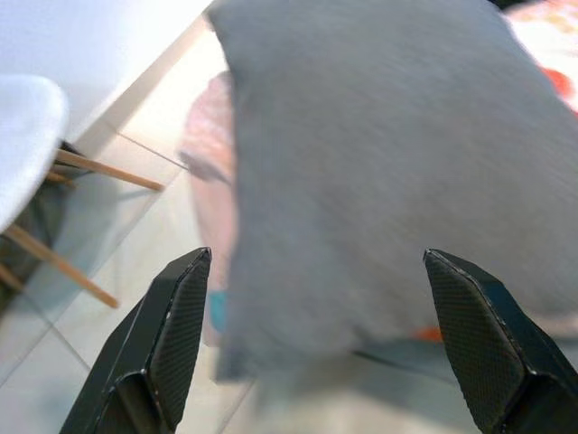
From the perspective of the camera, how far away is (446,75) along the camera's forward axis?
22.0cm

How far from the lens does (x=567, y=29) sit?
330 millimetres

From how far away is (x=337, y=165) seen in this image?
217 millimetres

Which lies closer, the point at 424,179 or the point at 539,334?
the point at 539,334

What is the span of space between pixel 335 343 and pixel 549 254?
116 millimetres

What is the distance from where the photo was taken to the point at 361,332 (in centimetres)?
19.8

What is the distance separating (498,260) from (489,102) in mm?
91

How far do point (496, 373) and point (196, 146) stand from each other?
420 mm

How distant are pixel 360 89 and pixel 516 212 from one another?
11.6 centimetres

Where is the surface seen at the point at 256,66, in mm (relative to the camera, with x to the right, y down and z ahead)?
(-23, -115, 294)

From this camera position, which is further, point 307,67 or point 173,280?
point 307,67

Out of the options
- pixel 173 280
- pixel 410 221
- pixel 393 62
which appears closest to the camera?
pixel 173 280

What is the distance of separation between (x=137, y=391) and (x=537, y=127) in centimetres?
22.2

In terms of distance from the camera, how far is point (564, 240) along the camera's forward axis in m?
0.174

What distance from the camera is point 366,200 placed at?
7.95 inches

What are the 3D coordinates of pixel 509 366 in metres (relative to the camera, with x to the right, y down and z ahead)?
(0.044, 0.031, 0.070)

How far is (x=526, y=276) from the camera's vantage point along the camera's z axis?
176 mm

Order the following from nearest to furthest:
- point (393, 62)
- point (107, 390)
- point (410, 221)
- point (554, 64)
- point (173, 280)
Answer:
point (107, 390) < point (173, 280) < point (410, 221) < point (393, 62) < point (554, 64)

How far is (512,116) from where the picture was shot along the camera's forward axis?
0.655 feet

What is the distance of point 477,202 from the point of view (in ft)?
0.607

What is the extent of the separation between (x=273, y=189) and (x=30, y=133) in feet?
2.496

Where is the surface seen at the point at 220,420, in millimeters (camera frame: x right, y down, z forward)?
(-140, 457, 780)

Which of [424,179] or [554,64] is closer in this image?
[424,179]
